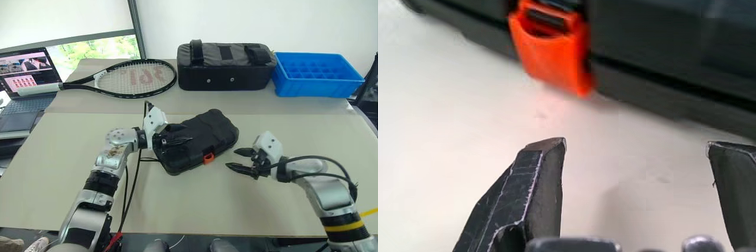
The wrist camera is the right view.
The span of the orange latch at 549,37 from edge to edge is 3.1cm.
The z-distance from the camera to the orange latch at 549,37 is 12.1cm.
